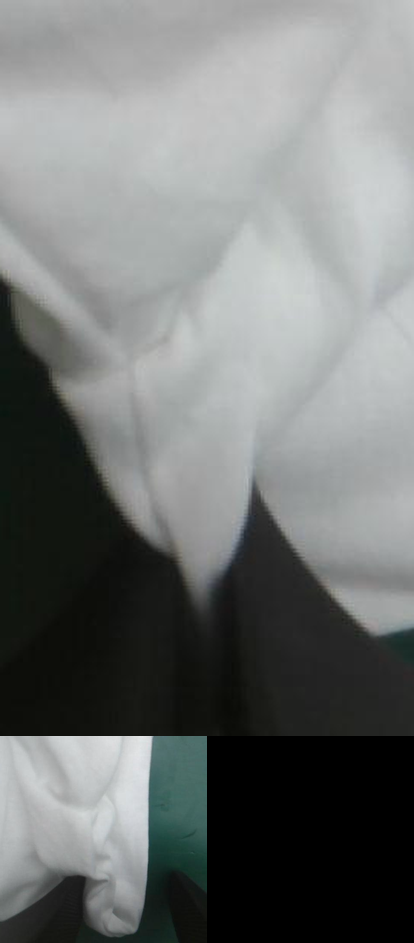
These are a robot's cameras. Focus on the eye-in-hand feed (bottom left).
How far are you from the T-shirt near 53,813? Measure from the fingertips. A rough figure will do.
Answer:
~2 in
